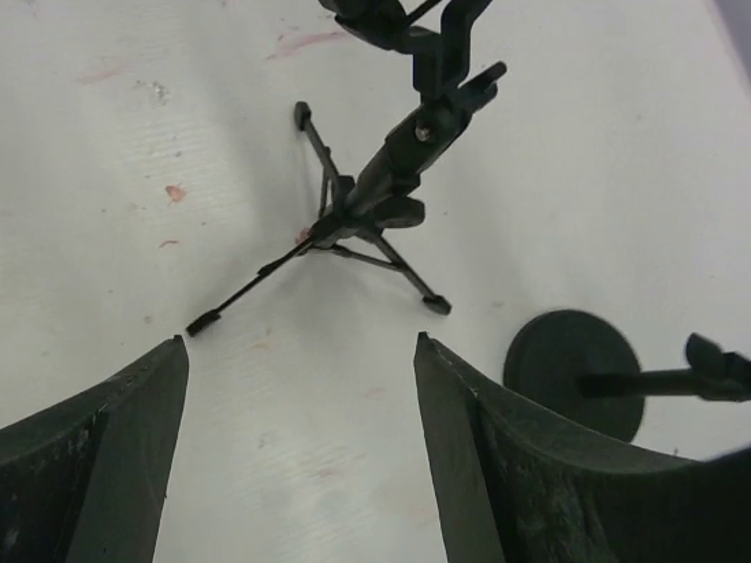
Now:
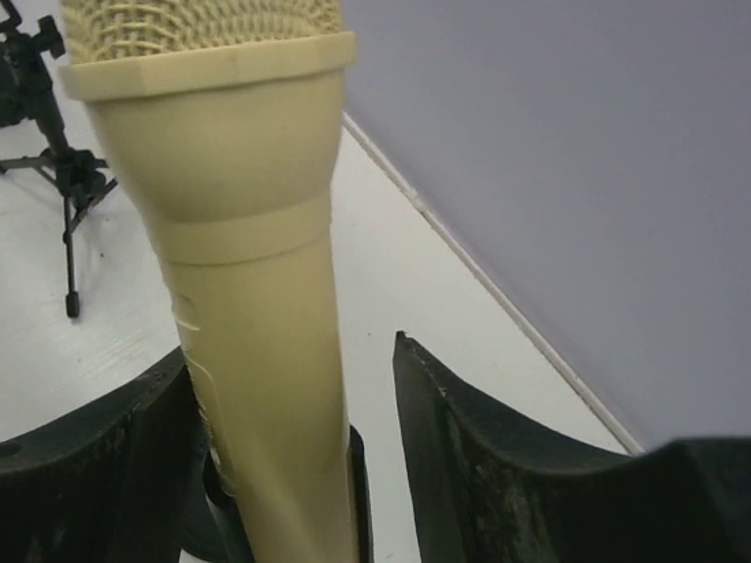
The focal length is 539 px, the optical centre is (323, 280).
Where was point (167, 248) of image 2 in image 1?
moved
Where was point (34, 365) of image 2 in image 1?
hidden
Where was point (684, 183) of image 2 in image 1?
out of view
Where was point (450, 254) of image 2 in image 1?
out of view
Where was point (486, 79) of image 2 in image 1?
out of view
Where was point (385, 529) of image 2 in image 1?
hidden
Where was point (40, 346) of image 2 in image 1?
hidden
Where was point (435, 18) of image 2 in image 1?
out of view
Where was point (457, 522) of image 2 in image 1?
on the gripper
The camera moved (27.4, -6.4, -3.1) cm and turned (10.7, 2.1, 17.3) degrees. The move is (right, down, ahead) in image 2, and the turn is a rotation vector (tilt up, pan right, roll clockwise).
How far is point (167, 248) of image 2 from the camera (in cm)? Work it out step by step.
In image 1: it moved, so can't triangulate
Depth ≈ 9.0 cm
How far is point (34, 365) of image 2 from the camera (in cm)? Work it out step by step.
In image 1: hidden, so can't triangulate
Depth ≈ 43.8 cm
